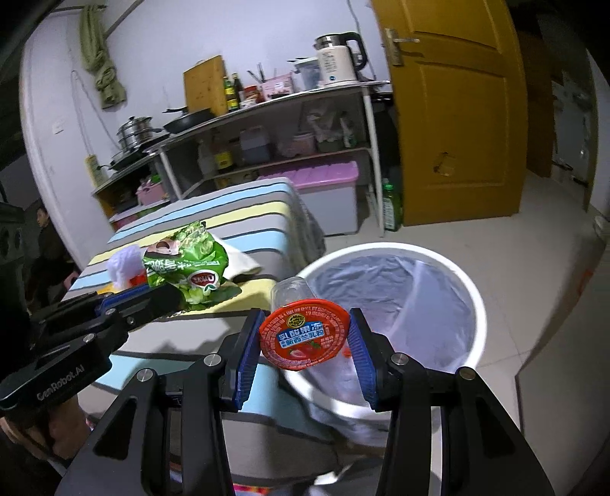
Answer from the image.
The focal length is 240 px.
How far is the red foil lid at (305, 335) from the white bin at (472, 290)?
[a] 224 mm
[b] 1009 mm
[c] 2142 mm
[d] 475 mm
[a] 224 mm
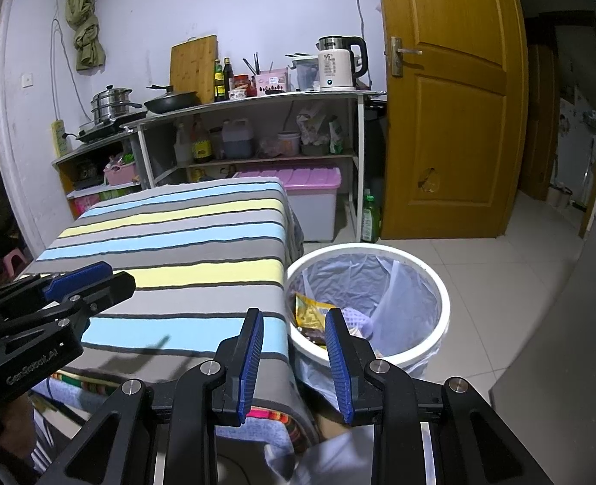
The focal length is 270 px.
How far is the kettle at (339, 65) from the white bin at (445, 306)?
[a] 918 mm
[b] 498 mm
[a] 918 mm
